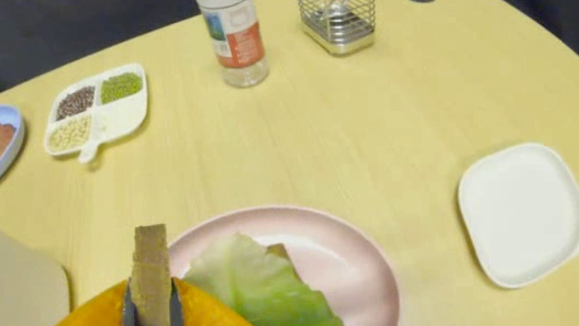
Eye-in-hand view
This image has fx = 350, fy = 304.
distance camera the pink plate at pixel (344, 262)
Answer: The estimated depth of the pink plate at pixel (344, 262) from the camera is 27.7 centimeters.
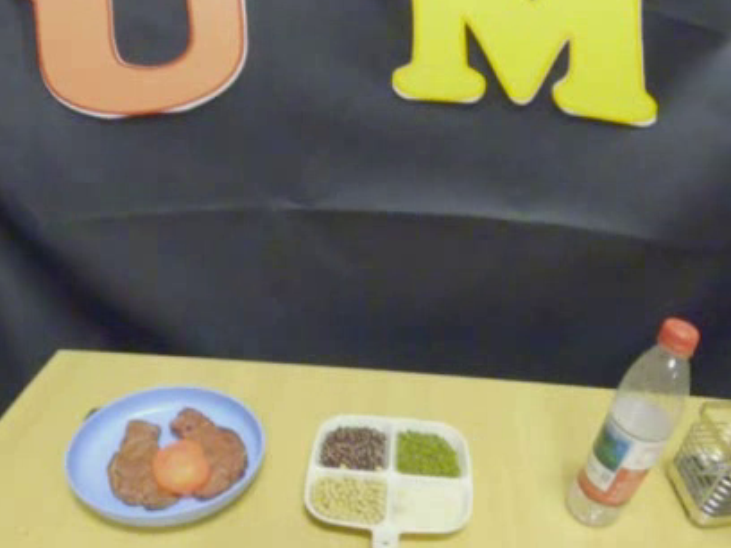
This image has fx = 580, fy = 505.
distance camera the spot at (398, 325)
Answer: The estimated depth of the spot at (398, 325) from the camera is 83.1 centimeters.
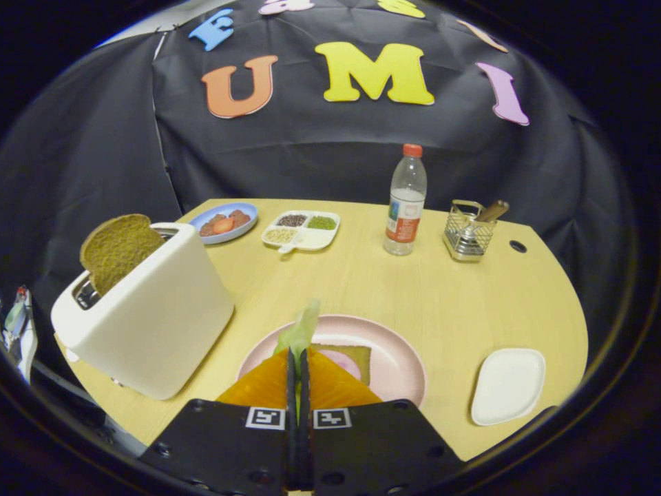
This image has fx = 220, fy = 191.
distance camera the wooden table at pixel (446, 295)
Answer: The estimated depth of the wooden table at pixel (446, 295) from the camera is 32.6 centimeters.
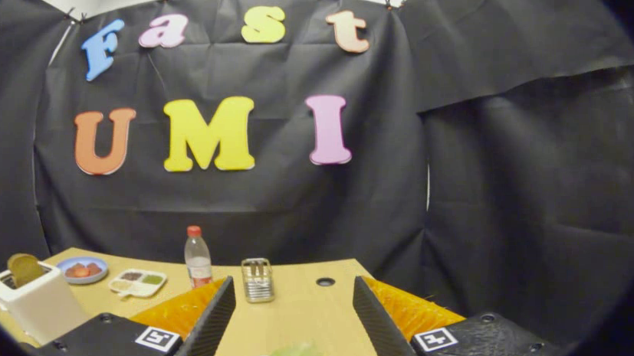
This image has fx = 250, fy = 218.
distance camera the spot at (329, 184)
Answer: The estimated depth of the spot at (329, 184) from the camera is 97.0 centimeters.
